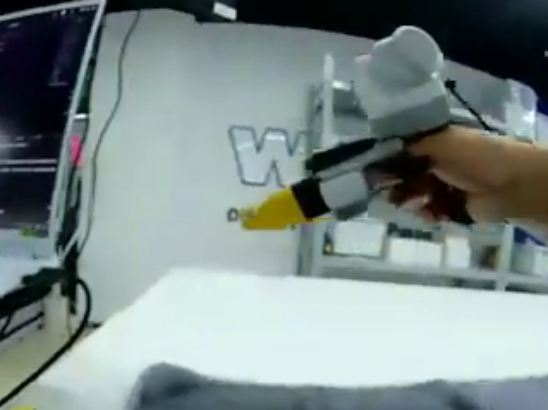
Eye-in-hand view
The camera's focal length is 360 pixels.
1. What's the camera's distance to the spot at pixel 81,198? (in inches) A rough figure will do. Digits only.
94
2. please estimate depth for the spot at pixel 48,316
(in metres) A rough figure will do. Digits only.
2.20
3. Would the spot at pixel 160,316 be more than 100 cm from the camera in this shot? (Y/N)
N
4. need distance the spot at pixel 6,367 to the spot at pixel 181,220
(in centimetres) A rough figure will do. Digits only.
163
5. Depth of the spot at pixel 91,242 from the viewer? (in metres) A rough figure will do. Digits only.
2.41
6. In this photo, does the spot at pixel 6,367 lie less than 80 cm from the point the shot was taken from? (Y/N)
N
